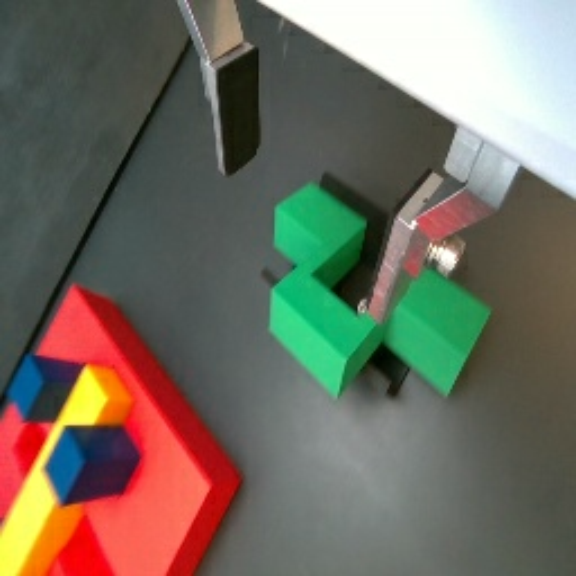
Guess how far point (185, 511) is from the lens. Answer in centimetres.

~26.7 cm

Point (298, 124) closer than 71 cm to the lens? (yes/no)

yes

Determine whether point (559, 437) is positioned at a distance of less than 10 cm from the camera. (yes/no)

no

